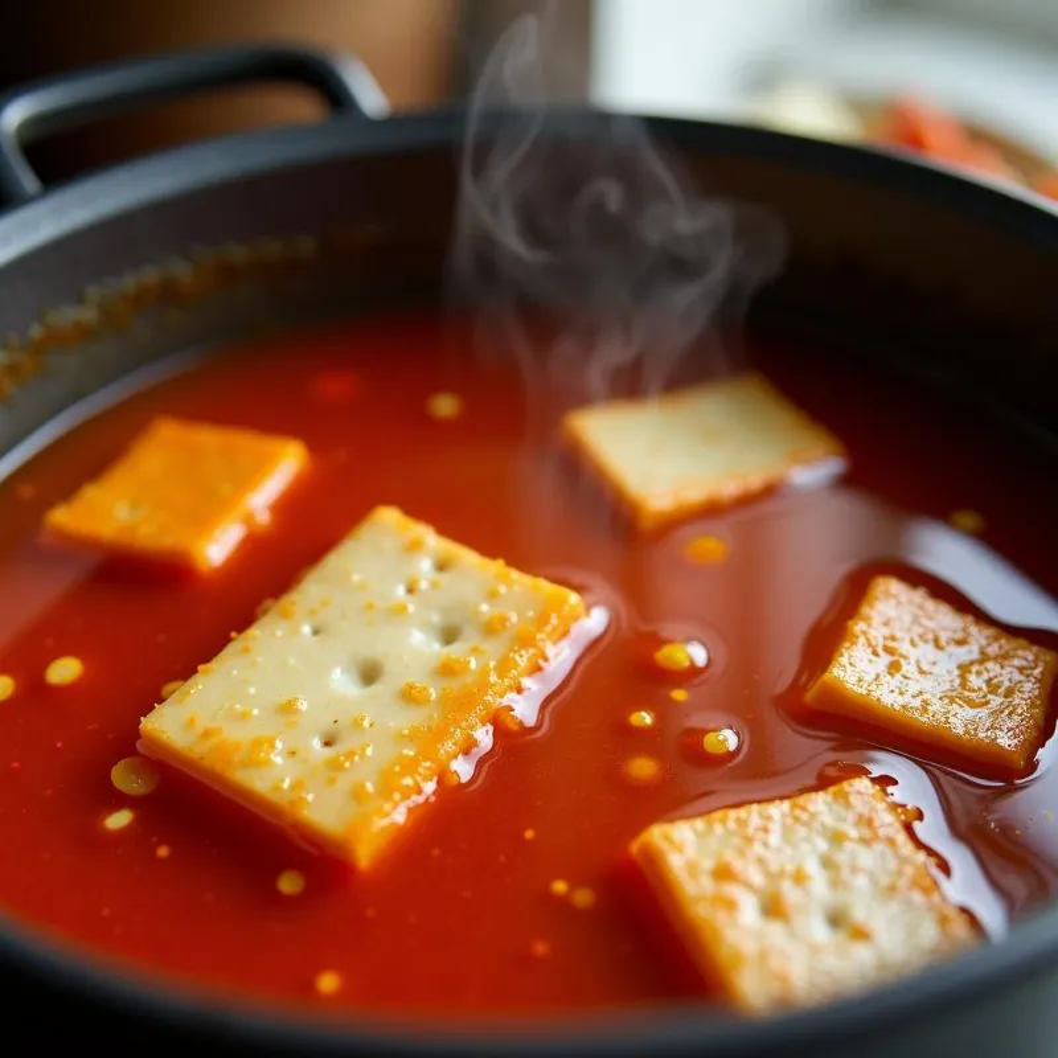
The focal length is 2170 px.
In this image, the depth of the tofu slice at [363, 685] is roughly 30 centimetres.
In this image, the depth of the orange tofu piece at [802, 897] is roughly 27 centimetres.
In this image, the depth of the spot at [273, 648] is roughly 31 centimetres.
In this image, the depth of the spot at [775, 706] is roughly 30 centimetres.
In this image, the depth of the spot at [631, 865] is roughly 28 centimetres.
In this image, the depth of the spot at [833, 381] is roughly 38 centimetres.
